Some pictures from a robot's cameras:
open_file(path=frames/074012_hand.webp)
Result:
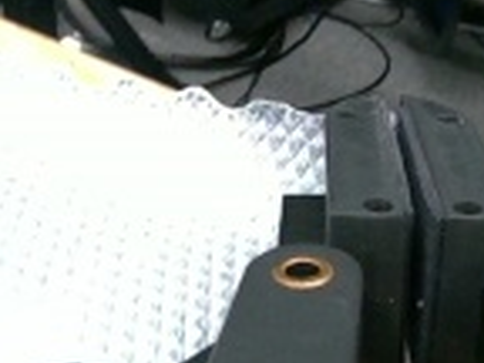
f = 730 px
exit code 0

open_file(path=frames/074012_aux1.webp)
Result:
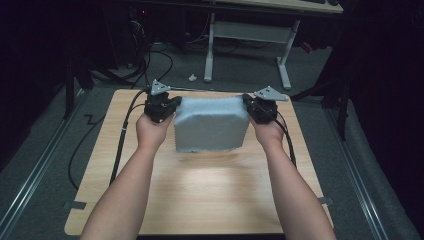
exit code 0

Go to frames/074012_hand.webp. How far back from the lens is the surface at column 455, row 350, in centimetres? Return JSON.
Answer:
{"answer_cm": 8.1}
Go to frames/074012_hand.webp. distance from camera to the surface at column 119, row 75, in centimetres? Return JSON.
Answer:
{"answer_cm": 49.9}
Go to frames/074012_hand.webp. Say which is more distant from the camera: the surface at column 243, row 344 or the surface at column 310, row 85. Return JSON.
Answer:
{"answer": "surface at column 310, row 85"}
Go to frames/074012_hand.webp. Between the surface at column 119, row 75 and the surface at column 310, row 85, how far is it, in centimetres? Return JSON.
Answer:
{"answer_cm": 115.2}
